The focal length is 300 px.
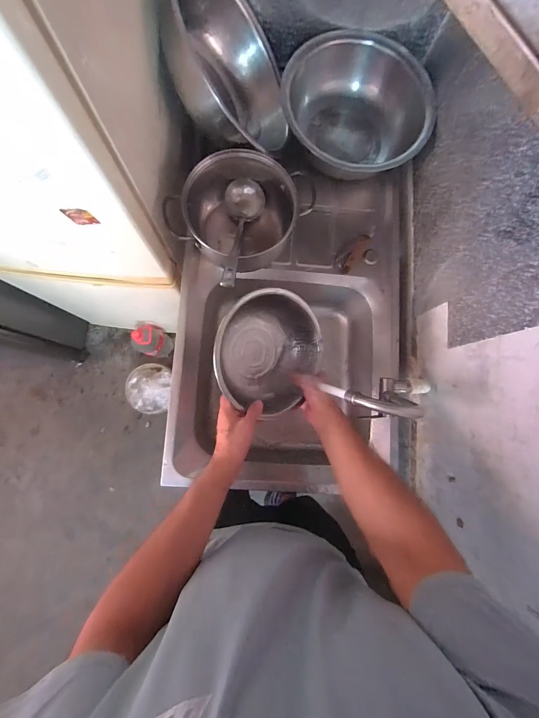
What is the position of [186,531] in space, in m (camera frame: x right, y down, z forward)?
(-0.107, 0.223, 0.384)

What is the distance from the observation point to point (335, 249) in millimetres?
709

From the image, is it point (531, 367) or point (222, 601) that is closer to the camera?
point (222, 601)

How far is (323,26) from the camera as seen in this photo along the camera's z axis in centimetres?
68.0

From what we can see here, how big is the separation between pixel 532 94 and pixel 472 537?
1.783 feet

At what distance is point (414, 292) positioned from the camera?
2.281ft

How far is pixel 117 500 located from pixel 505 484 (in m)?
1.470

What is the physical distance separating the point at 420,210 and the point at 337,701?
2.716ft

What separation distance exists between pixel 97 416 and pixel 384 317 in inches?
51.17

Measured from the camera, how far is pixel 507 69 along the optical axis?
0.485 feet

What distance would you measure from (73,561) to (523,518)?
5.628 feet

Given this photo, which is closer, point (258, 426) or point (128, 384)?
point (258, 426)

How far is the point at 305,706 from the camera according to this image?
19.5 cm

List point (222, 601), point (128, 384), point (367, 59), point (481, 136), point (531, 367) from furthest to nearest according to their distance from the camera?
point (128, 384), point (367, 59), point (481, 136), point (531, 367), point (222, 601)

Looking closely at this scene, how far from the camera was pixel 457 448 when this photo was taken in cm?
50.8

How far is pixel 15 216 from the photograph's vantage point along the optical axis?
50.1cm

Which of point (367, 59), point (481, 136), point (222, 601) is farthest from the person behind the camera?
point (367, 59)

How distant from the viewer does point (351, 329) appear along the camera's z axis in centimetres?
81.8

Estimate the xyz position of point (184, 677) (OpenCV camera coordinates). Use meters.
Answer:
(-0.062, 0.233, 0.218)

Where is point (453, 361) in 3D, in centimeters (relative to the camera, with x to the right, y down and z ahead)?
(33.1, 0.4, 53.7)

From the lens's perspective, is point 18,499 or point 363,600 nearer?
point 363,600

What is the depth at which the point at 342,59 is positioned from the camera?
0.659m

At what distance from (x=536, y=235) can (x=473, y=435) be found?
294mm
